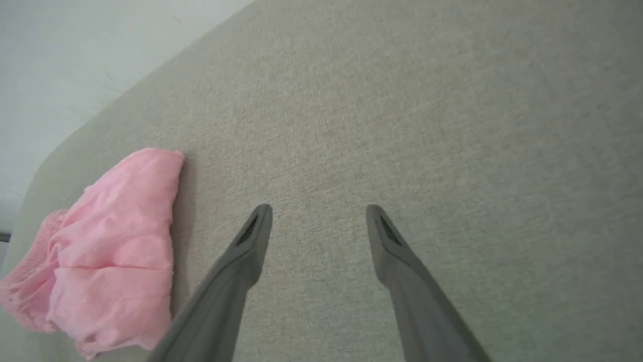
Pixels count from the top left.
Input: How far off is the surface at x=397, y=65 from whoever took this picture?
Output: 178 mm
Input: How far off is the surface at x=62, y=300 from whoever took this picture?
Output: 172 mm
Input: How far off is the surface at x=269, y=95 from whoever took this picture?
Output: 220 mm
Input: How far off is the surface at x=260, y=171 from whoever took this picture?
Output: 194 mm
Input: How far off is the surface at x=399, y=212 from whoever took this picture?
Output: 145 mm
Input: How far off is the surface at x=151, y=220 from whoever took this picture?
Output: 191 mm
